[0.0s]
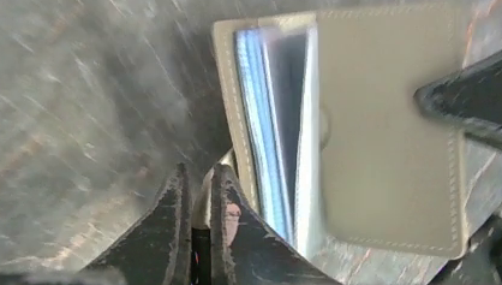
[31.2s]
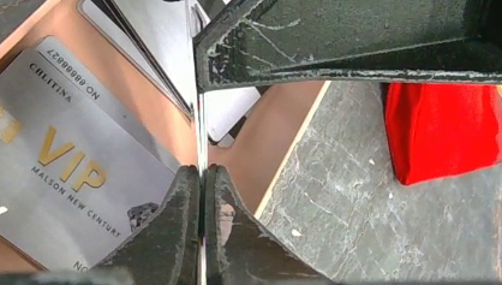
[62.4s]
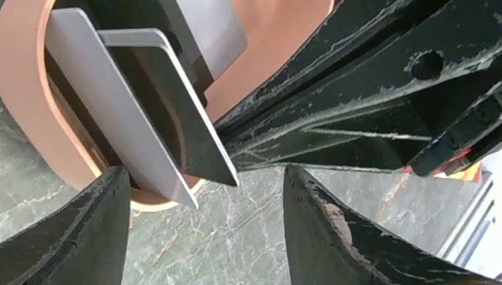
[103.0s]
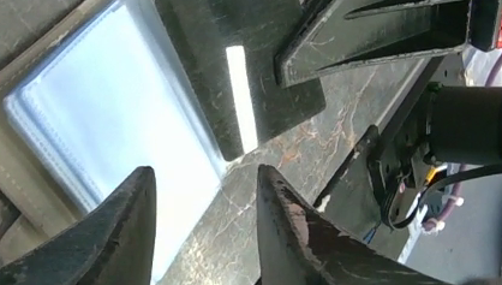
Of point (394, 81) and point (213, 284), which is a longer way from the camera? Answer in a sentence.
Comparing point (213, 284) and point (394, 81), the more distant object is point (394, 81).
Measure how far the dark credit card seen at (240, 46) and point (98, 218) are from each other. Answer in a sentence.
Point (98, 218) lies at a distance from the dark credit card seen at (240, 46) of about 121 millimeters.
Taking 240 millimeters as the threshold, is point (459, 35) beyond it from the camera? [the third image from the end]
No
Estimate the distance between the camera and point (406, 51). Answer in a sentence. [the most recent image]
Seen from the camera, point (406, 51) lies at a depth of 224 millimeters.
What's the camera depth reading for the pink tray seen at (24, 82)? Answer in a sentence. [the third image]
Seen from the camera, the pink tray seen at (24, 82) lies at a depth of 164 millimeters.
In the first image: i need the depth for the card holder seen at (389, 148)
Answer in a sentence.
Measured from the camera, the card holder seen at (389, 148) is 211 millimeters away.
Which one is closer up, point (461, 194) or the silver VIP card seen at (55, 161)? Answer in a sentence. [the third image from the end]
Depth-wise, of point (461, 194) and the silver VIP card seen at (55, 161), the nearer is the silver VIP card seen at (55, 161).
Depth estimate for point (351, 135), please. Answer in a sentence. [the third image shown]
The camera's distance to point (351, 135) comes out to 193 millimeters.
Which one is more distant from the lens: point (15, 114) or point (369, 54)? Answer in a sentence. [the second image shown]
Of point (15, 114) and point (369, 54), the one farther from the camera is point (15, 114).
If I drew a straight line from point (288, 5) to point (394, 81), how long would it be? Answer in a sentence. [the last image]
Going straight from point (288, 5) to point (394, 81) covers 218 millimeters.
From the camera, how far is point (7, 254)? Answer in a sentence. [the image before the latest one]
Point (7, 254) is at a depth of 84 millimeters.
